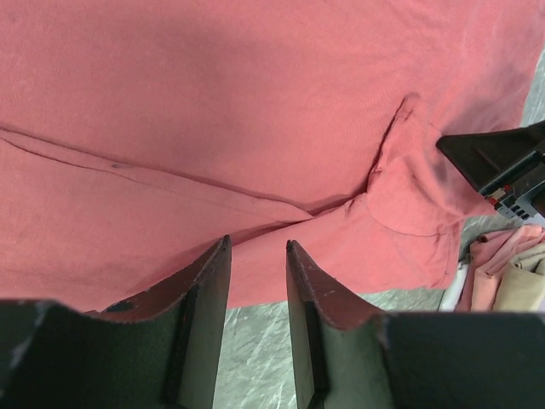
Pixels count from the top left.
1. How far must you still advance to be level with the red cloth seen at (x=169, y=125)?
7.6 cm
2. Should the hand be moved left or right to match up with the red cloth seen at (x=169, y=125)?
Left
